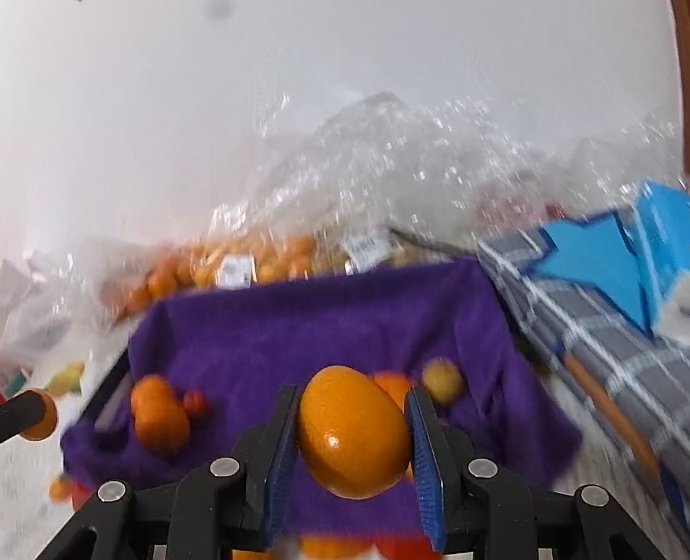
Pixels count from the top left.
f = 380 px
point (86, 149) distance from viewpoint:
47 cm
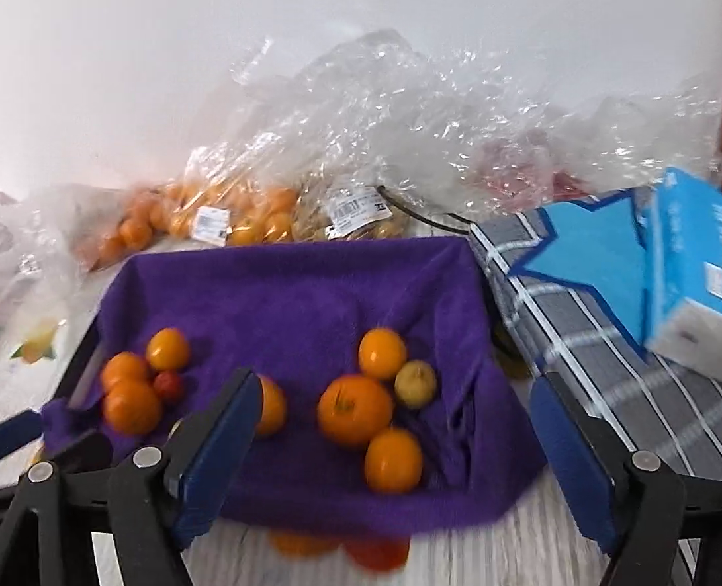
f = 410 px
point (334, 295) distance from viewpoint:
33 cm
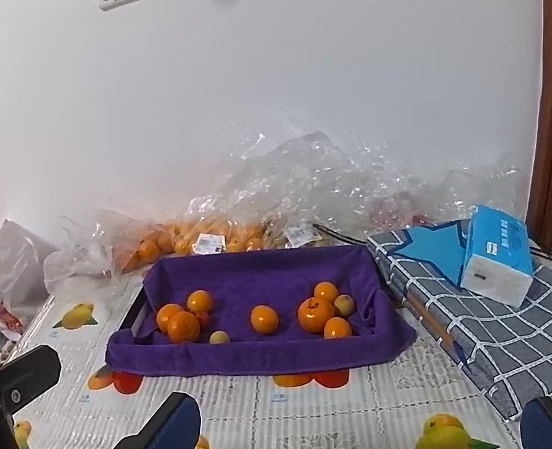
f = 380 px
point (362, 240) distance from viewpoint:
59 cm
